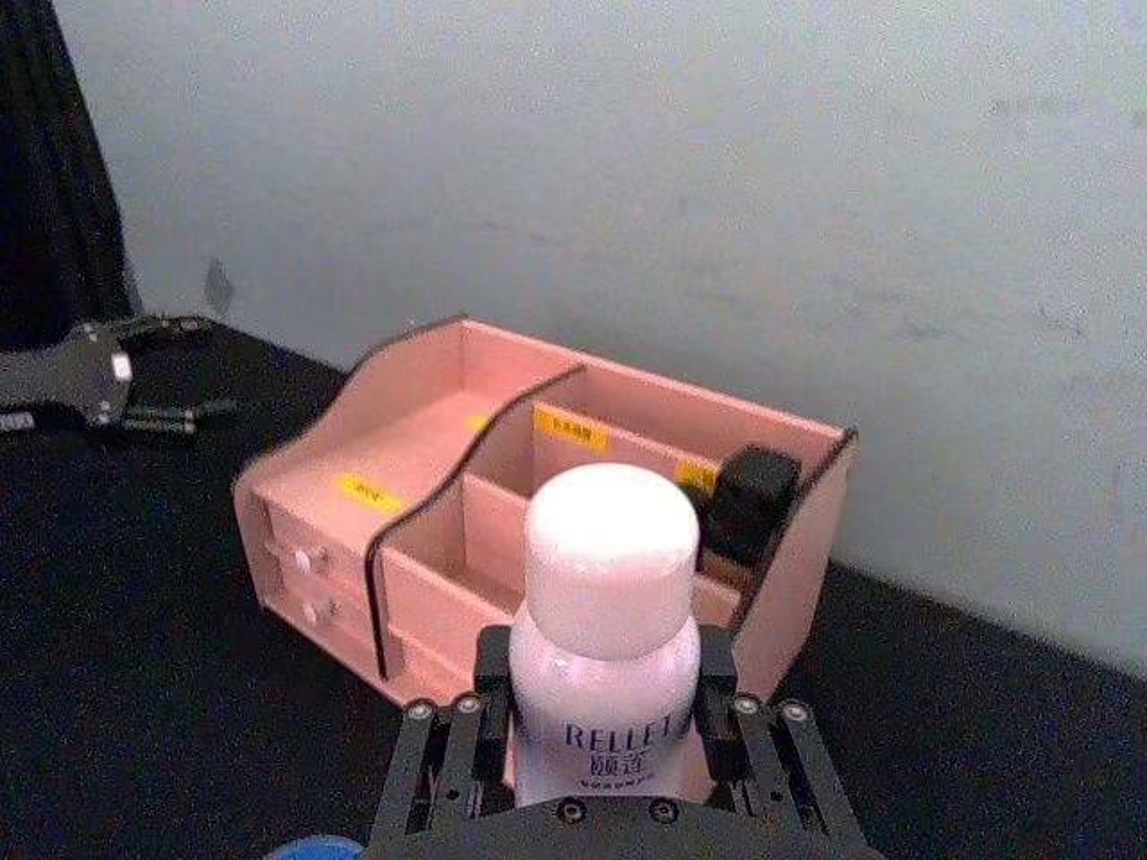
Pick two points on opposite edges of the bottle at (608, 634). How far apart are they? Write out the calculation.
Actual size ≈ 3.8 cm
Opposite edges: (511, 634), (698, 634)
Size in pixels = 698 − 511 = 187 px
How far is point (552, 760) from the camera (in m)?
0.142
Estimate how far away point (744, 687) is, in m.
0.315
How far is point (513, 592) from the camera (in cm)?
37.7
